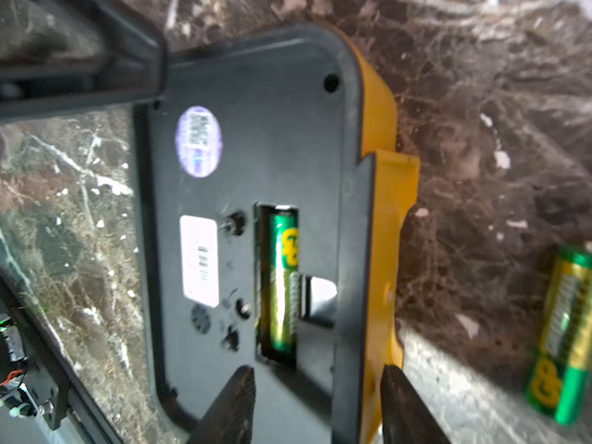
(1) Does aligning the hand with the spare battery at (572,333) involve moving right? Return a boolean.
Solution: True
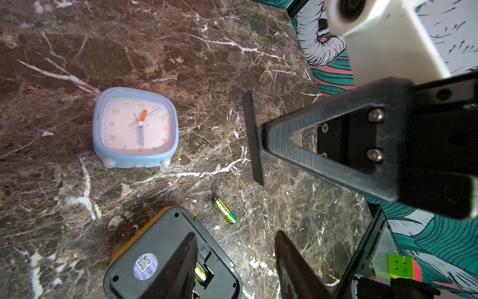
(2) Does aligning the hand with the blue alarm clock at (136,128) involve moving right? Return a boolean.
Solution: False
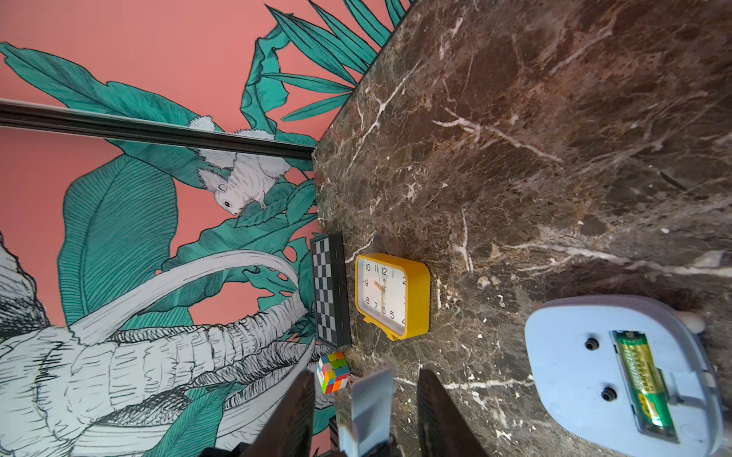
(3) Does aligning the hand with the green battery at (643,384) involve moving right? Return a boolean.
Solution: True
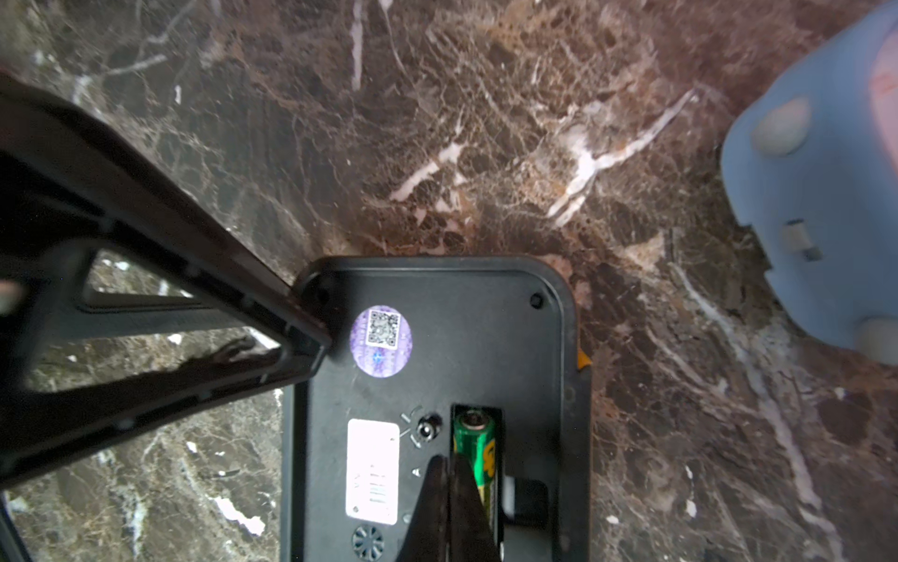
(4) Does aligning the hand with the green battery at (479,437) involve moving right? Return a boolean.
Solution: True
